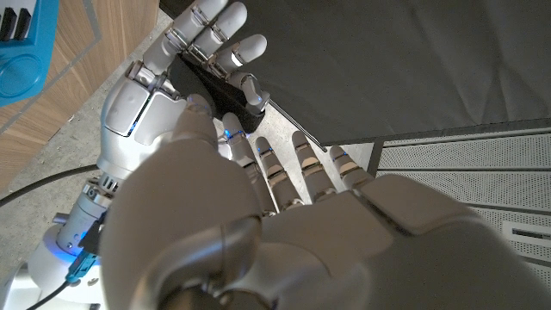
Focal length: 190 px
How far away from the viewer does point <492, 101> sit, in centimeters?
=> Around 46.0cm
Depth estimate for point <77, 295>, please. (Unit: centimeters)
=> Around 17.6cm
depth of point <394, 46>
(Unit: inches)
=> Around 18.2in
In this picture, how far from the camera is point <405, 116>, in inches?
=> Around 24.6in
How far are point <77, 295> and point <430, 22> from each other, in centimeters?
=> Around 66.1cm
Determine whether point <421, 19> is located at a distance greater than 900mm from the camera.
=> No
